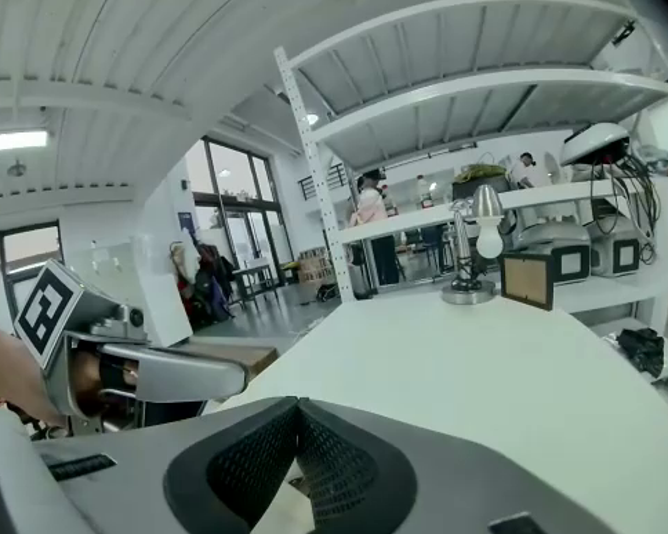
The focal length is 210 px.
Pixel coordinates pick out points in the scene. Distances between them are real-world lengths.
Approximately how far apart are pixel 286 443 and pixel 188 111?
267.1 cm

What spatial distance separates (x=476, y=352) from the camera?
0.961 ft

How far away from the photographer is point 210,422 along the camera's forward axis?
0.192 feet

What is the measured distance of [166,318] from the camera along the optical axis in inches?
87.85

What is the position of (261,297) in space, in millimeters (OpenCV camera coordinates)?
(-1557, 646, 4282)

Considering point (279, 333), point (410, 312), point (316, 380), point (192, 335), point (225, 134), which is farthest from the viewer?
point (225, 134)

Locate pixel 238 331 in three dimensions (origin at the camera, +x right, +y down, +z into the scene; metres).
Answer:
(-1.147, 0.777, 2.259)

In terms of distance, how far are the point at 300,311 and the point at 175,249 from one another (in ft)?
7.281

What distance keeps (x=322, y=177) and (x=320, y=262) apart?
4415mm

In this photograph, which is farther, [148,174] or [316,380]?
[148,174]

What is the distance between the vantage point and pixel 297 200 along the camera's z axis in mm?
6085

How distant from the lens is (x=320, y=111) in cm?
463.7

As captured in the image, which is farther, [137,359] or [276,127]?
[276,127]

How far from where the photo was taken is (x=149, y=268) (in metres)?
2.198

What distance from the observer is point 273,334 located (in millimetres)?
1924

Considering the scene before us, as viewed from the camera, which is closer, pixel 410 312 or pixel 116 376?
pixel 116 376

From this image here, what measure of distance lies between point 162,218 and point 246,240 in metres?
2.074

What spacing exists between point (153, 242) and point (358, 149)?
3306 millimetres

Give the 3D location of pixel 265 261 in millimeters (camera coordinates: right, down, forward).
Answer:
(-1341, -125, 3984)

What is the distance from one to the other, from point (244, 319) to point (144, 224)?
2.241m

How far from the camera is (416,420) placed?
0.196 metres

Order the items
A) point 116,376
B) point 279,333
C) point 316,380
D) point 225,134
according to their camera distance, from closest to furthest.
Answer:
1. point 116,376
2. point 316,380
3. point 279,333
4. point 225,134

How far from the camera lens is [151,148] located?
1816 millimetres
